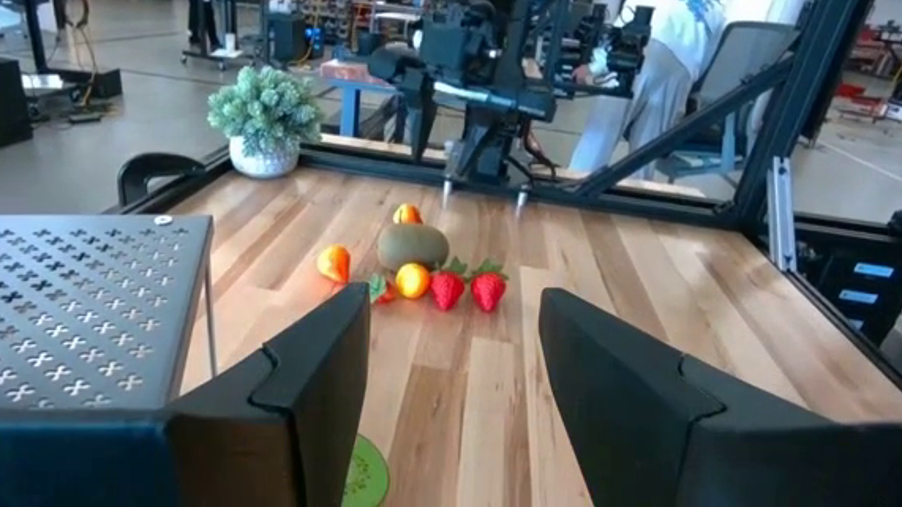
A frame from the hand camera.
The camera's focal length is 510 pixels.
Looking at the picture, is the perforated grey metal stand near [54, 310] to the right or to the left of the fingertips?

left

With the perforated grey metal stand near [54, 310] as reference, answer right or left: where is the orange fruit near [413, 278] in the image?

right

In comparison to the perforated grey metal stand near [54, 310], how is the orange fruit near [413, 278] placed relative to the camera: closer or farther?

farther

